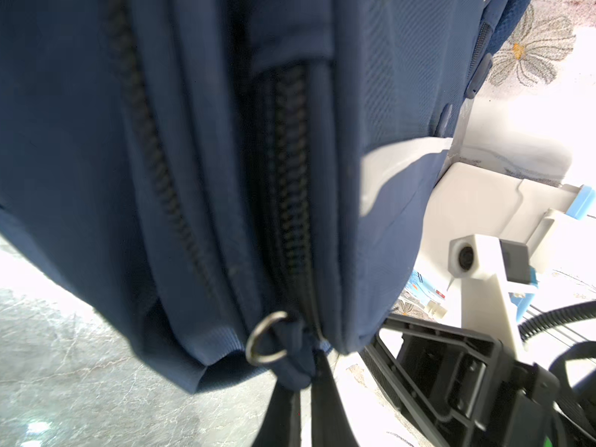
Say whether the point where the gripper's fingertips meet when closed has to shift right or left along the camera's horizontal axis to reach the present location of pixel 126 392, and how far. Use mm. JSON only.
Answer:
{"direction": "left", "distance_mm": 122}

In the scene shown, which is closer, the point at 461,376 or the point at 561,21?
the point at 461,376

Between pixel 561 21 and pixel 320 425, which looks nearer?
pixel 320 425

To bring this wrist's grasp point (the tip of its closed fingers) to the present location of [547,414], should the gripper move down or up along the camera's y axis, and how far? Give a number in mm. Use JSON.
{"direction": "down", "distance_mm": 41}

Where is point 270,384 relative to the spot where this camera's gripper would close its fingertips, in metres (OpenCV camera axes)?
(-0.041, 0.167, 0.266)

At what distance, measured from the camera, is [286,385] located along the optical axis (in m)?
0.07

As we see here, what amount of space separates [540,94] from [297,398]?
518 mm

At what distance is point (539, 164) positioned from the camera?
16.99 inches

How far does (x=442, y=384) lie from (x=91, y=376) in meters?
0.21

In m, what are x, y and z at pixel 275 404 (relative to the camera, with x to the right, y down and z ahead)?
(-0.006, 0.047, 0.070)

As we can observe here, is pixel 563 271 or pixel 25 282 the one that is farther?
pixel 563 271

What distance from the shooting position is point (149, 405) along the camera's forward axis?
0.20 metres

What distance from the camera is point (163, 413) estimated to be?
22.1cm

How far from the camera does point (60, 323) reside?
0.411ft

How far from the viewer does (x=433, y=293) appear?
420mm

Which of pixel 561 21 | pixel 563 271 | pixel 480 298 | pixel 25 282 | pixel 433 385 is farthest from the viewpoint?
pixel 563 271

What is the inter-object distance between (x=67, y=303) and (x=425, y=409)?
192 mm

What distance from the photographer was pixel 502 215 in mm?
377

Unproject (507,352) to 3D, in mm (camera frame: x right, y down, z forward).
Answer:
(120, 69, 141)

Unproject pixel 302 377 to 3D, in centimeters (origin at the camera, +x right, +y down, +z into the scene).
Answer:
(0.2, 4.4, 7.6)

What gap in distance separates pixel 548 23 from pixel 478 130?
172 mm

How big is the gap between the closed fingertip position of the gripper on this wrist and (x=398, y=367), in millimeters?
81

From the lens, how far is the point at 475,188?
16.58 inches

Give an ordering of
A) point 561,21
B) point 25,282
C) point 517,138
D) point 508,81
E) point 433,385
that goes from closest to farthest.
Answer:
1. point 25,282
2. point 433,385
3. point 561,21
4. point 508,81
5. point 517,138

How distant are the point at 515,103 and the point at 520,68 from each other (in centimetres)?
5.2

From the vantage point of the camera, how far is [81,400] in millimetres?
156

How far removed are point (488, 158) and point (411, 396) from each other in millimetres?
516
